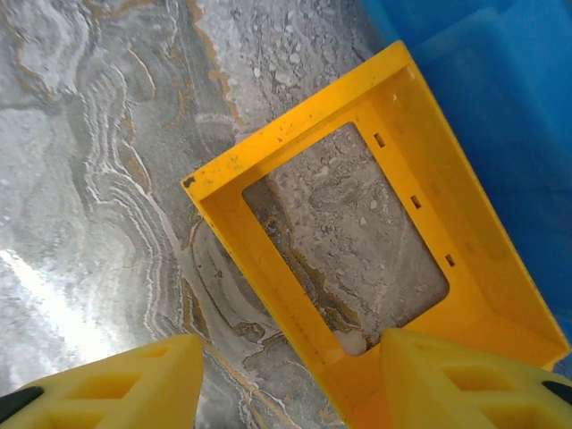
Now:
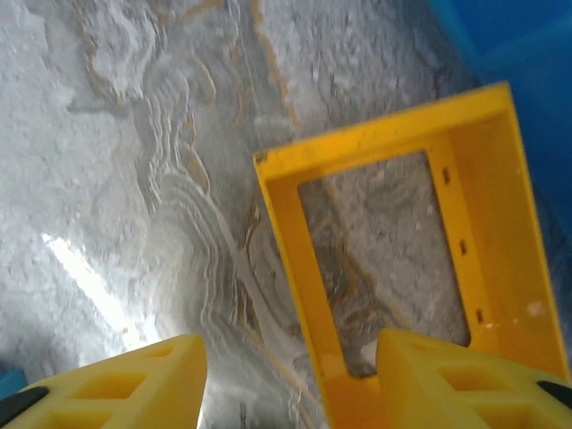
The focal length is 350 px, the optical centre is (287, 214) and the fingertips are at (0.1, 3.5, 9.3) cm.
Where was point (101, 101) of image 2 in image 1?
[30, 97]
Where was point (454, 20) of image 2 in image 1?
[384, 20]
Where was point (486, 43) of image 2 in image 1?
[412, 38]
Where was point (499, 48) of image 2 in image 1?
[425, 45]
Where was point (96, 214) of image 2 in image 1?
[27, 216]
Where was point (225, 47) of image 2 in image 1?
[163, 43]
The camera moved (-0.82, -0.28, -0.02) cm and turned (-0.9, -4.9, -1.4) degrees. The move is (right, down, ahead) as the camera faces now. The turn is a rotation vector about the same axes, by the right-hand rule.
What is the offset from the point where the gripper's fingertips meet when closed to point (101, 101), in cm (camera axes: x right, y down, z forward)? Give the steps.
Same point in image 1: (30, 97)
Lens distortion: small
Corrected for the turn = (30, 97) rotated by (0.9, 4.9, 1.4) degrees = (75, 92)
Disparity in x = 75 − 101 = -26 px
Pixels from centre = 75 − 287 = -212 px
Depth = (focal length × move right − pixels from centre × move ahead) ÷ disparity = (350 × (-0.82) − (-212) × (-0.02)) ÷ (-26) = (-287 − 4.24) ÷ (-26) = -291.24 ÷ (-26) = 11.2 cm
Right of the camera = (x − centre x) × depth ÷ focal length = (101 − 287) × 11.2 ÷ 350 = -6.0 cm
Down from the camera = (y − centre y) × depth ÷ focal length = (101 − 214) × 11.2 ÷ 350 = -3.6 cm
Offset = (right, down, depth) − fingertips = (-6.0, -3.6, 11.2) − (0.1, 3.5, 9.3) = (-6.1, -7.1, 1.9) cm
Is that point where the fingertips would close? no
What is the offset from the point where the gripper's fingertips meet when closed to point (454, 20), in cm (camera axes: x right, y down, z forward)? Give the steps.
Same point in image 1: (384, 20)
Lens distortion: small
Corrected for the turn = (384, 20) rotated by (0.9, 4.9, 1.4) degrees = (423, 10)
Disparity in x = 423 − 454 = -31 px
Pixels from centre = 423 − 287 = 136 px
Depth = (focal length × move right − pixels from centre × move ahead) ÷ disparity = (350 × (-0.82) − 136 × (-0.02)) ÷ (-31) = (-287 − (-2.72)) ÷ (-31) = -284.28 ÷ (-31) = 9.2 cm
Right of the camera = (x − centre x) × depth ÷ focal length = (454 − 287) × 9.2 ÷ 350 = 4.4 cm
Down from the camera = (y − centre y) × depth ÷ focal length = (20 − 214) × 9.2 ÷ 350 = -5.1 cm
Offset = (right, down, depth) − fingertips = (4.4, -5.1, 9.2) − (0.1, 3.5, 9.3) = (4.3, -8.6, -0.1) cm
Is that point where the fingertips would close? no
